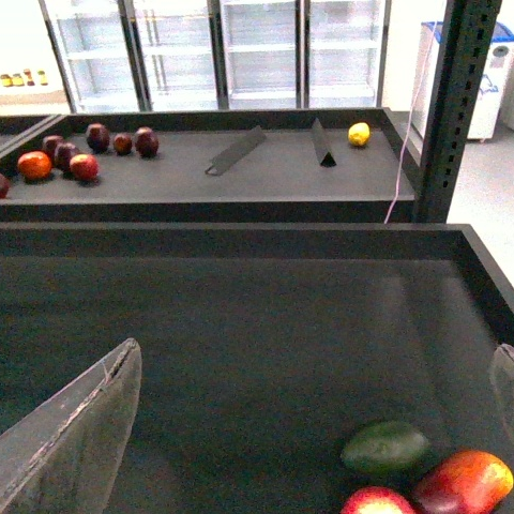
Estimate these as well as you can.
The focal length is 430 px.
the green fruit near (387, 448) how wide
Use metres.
0.055
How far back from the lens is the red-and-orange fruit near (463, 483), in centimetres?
41.5
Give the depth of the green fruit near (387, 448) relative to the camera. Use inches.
18.2
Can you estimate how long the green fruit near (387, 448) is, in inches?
3.7
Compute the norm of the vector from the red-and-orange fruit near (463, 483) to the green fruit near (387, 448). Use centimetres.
8.0
